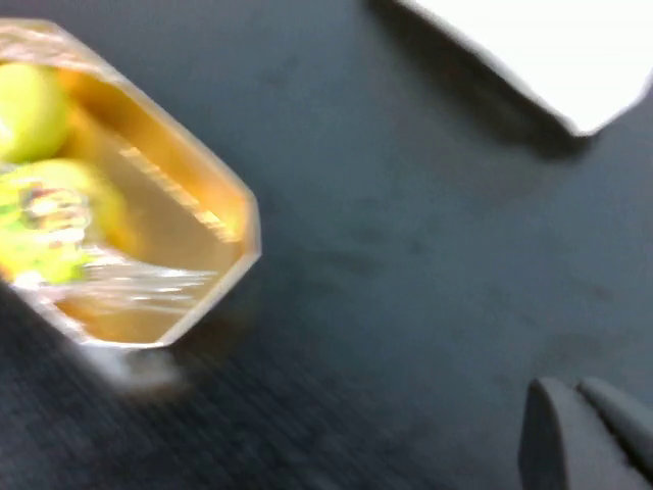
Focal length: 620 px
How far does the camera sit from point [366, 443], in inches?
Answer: About 11 in
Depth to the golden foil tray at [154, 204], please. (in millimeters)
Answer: About 325 mm
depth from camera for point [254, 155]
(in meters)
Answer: About 0.35 m
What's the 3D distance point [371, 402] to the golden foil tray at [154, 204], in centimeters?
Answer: About 15 cm
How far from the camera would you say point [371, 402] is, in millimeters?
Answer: About 297 mm
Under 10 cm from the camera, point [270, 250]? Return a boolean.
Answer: False
